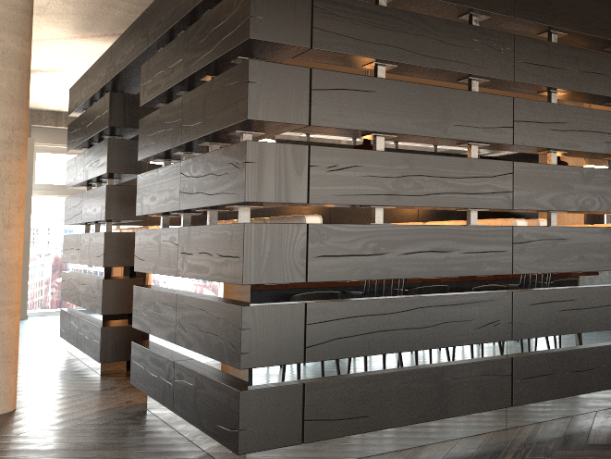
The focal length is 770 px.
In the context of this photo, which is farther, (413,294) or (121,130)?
(121,130)

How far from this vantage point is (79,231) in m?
14.4

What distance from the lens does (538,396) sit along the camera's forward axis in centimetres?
452

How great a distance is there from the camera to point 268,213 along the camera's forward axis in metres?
10.1

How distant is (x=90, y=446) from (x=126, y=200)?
9.29ft

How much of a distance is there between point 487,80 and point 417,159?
2.35 ft

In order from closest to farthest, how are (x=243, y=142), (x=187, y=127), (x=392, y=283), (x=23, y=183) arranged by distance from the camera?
(x=243, y=142) → (x=392, y=283) → (x=187, y=127) → (x=23, y=183)

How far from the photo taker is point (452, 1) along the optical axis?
171 inches

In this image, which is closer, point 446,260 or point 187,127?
point 446,260

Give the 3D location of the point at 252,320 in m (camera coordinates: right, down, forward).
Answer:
(-0.22, 0.42, 3.96)

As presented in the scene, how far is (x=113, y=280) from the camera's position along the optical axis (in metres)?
7.39

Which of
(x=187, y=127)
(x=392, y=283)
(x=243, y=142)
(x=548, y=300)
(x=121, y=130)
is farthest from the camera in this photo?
(x=121, y=130)

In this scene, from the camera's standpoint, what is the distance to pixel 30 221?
13.7 m

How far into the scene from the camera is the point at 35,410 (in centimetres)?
620

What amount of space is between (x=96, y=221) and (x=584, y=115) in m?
4.74

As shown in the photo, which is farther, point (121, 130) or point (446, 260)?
point (121, 130)

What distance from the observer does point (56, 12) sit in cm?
788

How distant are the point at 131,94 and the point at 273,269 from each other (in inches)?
153

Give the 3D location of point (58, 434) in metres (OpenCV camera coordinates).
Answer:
(-1.31, 1.18, 5.38)

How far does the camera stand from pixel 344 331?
4.11 meters

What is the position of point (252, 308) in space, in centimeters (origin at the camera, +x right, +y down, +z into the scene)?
(-22, 37, 396)

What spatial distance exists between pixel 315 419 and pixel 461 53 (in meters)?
2.09

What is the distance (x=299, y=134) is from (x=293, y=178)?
6404 mm
